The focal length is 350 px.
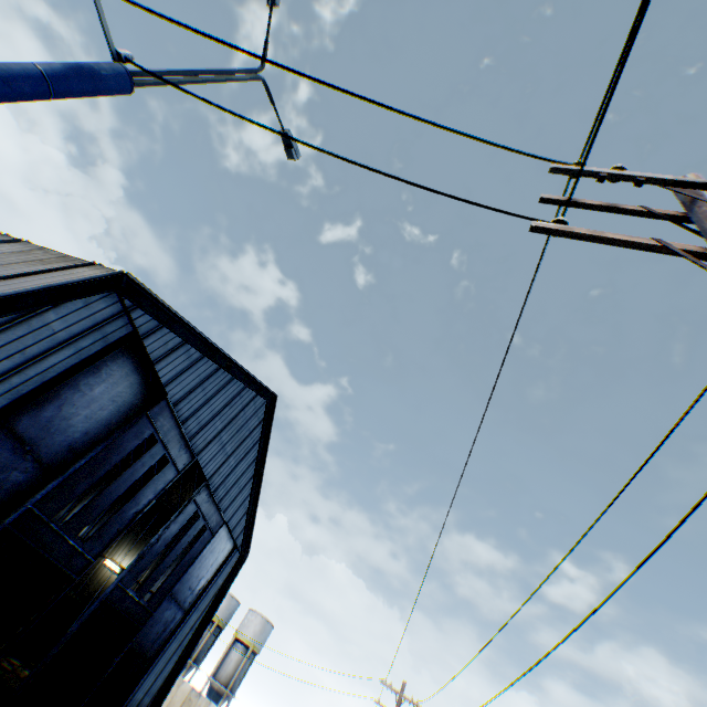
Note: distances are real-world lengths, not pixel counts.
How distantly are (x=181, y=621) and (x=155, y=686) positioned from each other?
13.4 ft

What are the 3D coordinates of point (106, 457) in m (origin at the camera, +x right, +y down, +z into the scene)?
(-9.41, 3.98, 13.48)

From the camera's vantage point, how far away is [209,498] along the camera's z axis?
66.4 ft

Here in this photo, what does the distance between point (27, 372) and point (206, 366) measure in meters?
7.09

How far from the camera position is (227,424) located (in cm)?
1994

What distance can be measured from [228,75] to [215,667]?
192 ft

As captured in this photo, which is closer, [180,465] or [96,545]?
[96,545]

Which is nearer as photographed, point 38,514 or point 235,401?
point 38,514

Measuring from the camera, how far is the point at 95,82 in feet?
9.43

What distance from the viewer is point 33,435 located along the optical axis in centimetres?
1155

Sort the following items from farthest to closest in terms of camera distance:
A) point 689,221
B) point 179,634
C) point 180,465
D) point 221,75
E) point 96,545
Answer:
1. point 179,634
2. point 180,465
3. point 96,545
4. point 221,75
5. point 689,221

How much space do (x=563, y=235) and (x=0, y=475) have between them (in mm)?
15841

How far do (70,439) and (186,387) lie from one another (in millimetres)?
4623

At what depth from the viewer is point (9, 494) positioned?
449 inches

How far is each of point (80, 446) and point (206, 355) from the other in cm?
585

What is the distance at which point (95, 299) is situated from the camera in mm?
11555

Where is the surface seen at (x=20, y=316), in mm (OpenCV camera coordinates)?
(-9304, -1034, 9875)

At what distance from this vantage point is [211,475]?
20.0 m

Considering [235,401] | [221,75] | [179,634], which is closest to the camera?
[221,75]

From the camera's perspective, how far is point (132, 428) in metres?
14.1

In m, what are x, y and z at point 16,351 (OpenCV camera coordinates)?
(-9.58, -0.05, 10.03)

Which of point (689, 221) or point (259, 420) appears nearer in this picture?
point (689, 221)

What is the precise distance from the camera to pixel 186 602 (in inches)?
847
